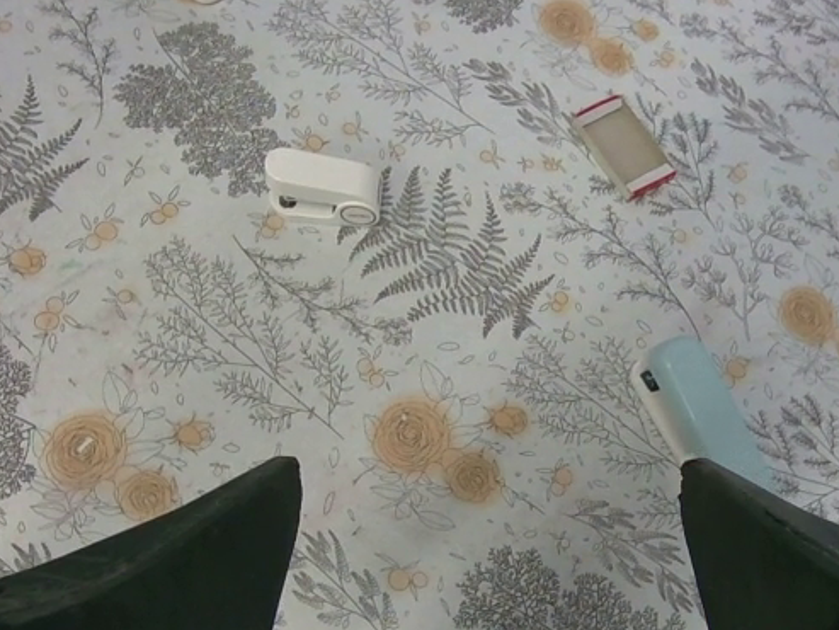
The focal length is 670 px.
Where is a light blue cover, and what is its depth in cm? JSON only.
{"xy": [708, 423], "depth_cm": 35.2}
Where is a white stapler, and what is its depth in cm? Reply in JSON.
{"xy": [325, 189], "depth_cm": 37.0}
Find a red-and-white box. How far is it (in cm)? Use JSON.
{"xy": [620, 142], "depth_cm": 44.2}
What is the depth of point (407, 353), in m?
0.39
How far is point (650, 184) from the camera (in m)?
0.43
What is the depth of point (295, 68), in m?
0.43
